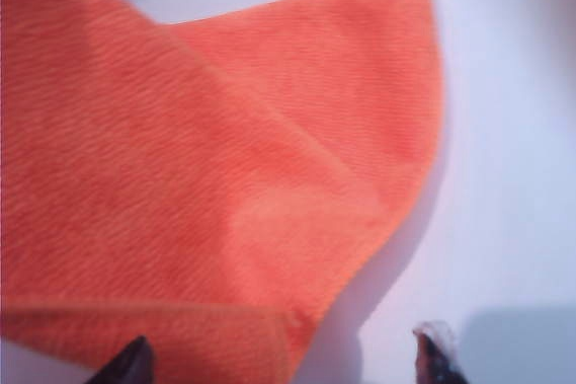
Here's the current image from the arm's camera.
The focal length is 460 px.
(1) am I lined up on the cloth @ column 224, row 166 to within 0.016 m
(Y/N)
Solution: N
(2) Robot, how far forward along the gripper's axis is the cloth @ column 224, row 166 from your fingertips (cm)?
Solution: Roughly 7.8 cm ahead of the tips.
